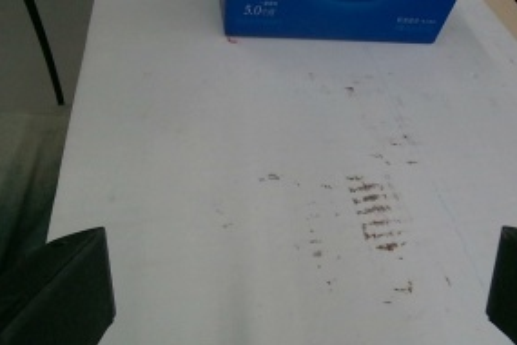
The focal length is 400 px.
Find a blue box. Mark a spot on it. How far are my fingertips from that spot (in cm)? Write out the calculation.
Where the fingertips would meet: at (295, 240), depth: about 11.2 cm
Blue box: at (338, 20), depth: about 41.7 cm
Forward = object depth - fingertip depth = 41.7 - 11.2 = 30.5 cm
Right of the fingertips: about 7.0 cm
Down from the fingertips: about -21.5 cm
Total distance = sqrt(forward^2 + right^2 + down^2) = sqrt(30.5^2 + 7.0^2 + (-21.5)^2) = 38.0 cm
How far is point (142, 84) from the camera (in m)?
0.36
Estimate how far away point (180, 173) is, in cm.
30.8
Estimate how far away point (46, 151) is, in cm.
44.8
